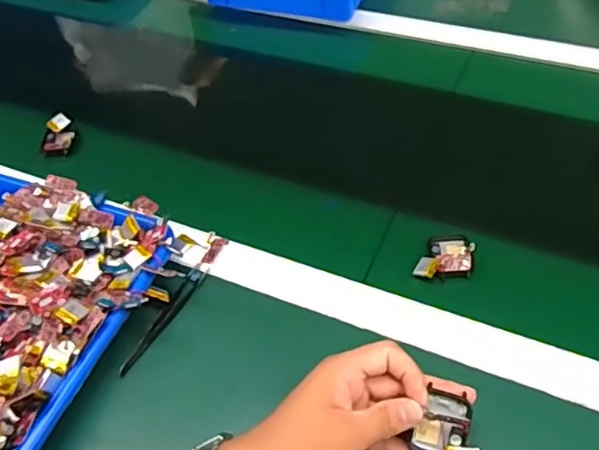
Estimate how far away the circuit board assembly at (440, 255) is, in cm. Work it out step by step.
Edges: (413, 270), (474, 266)
Real size: about 5.5 cm
Size in pixels = sqrt((474 - 413)^2 + (270 - 266)^2) = 61 px
Focal length: about 590 px
Distance = focal length * real size / size in pixels = 590 * 5.5 / 61 = 53.2 cm
